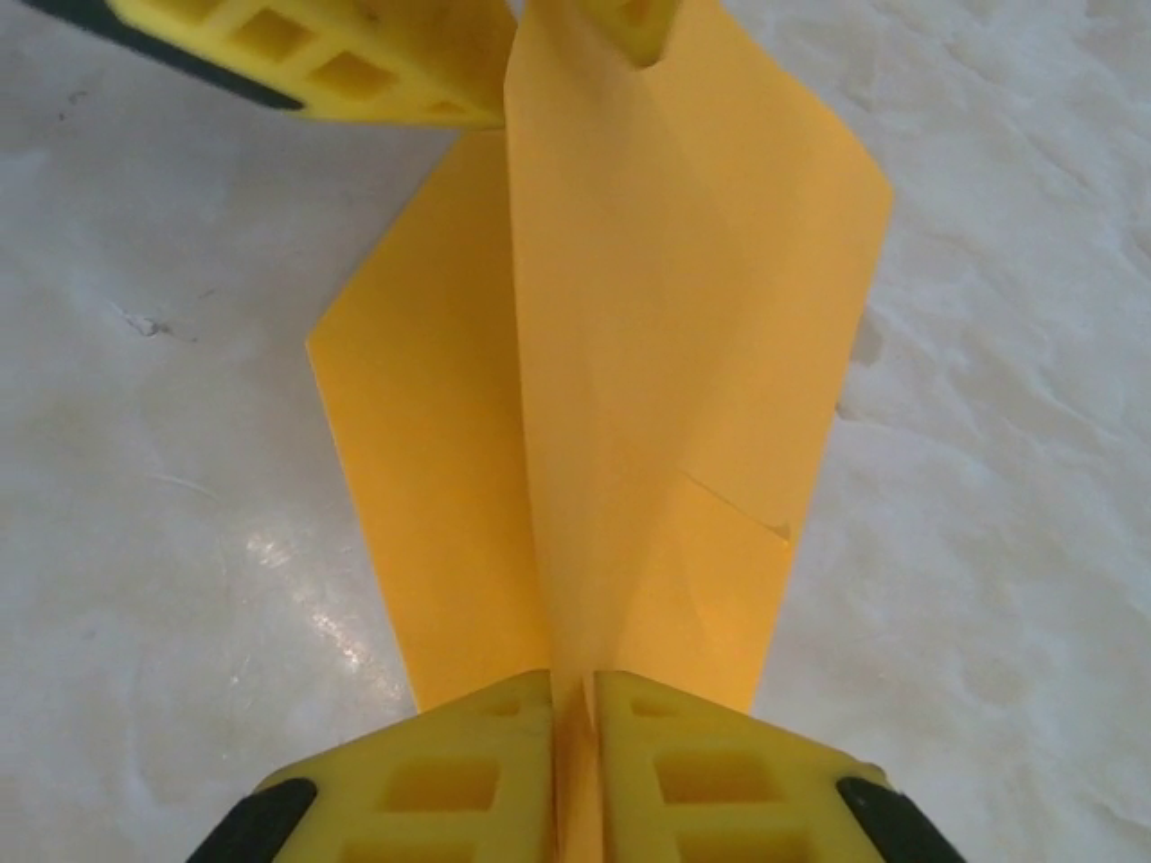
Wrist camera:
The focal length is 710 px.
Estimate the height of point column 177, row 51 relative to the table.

roughly 48 mm

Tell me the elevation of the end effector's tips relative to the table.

roughly 21 mm

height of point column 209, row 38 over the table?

roughly 52 mm

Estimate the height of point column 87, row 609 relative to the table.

roughly 0 mm

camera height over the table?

roughly 119 mm

